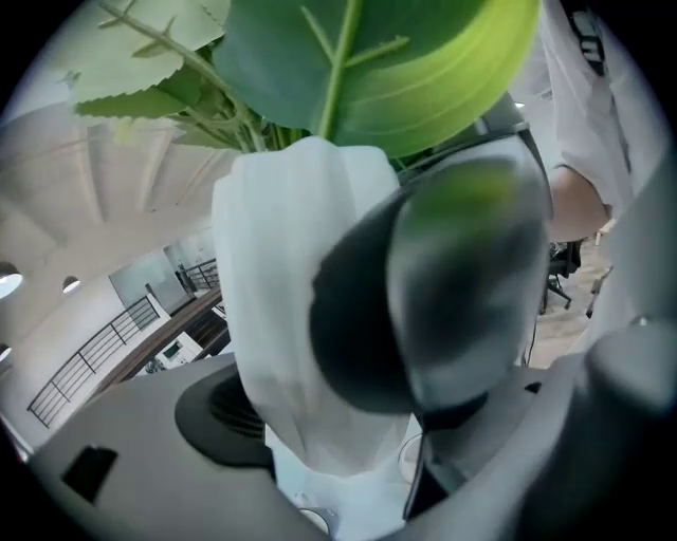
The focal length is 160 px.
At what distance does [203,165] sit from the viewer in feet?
9.694

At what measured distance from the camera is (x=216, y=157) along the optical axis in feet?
9.699
